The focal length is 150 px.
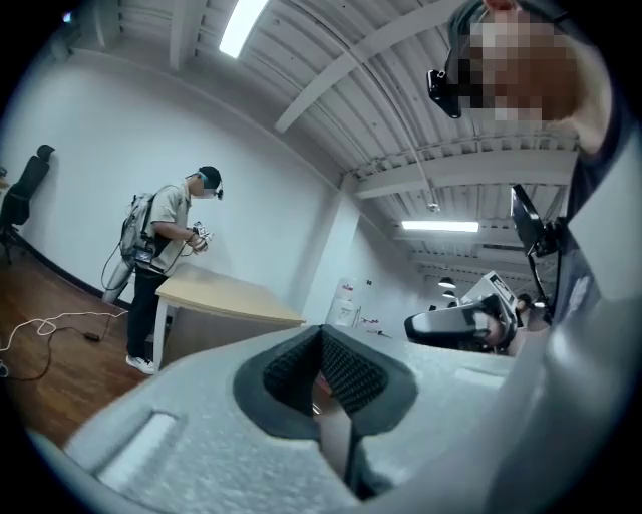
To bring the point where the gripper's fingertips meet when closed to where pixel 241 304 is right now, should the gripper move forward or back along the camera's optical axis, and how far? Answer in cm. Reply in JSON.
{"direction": "forward", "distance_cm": 82.2}

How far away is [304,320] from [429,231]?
3406 mm

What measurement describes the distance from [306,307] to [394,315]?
390.2cm

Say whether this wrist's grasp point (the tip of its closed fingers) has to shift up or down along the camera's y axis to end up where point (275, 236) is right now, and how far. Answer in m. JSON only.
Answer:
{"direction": "up", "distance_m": 0.265}

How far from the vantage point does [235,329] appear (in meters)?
1.589

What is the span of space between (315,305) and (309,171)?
2.008m

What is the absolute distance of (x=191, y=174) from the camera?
3.966 feet

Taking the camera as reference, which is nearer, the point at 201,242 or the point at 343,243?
the point at 201,242

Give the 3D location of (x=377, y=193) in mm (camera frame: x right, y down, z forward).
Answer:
(914, -927, 2196)

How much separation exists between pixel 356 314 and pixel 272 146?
3475mm

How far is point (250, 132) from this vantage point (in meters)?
1.504

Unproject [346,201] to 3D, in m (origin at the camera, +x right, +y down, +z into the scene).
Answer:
(0.444, -0.829, 2.361)

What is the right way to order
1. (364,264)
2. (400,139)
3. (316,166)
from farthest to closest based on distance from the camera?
(364,264) → (316,166) → (400,139)

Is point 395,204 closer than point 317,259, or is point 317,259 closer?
point 317,259

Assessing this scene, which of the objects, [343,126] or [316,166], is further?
[316,166]

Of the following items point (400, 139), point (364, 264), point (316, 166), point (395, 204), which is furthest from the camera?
point (364, 264)

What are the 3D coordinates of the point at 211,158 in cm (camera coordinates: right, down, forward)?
(-118.6, -104.2, 130.5)

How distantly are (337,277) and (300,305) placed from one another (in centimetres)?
72.8

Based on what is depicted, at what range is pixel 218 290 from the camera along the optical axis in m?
0.986

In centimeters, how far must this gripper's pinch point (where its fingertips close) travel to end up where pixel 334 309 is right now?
259.6

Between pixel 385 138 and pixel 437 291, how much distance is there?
17.552ft

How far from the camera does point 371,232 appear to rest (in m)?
3.297

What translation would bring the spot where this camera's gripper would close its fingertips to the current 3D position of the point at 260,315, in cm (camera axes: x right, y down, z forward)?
(-37.7, 34.4, 77.1)

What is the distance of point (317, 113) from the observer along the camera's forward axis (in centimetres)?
151.9

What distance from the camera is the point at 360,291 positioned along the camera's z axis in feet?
10.526

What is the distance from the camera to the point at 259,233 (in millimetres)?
1792

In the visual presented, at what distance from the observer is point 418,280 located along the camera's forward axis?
17.174ft
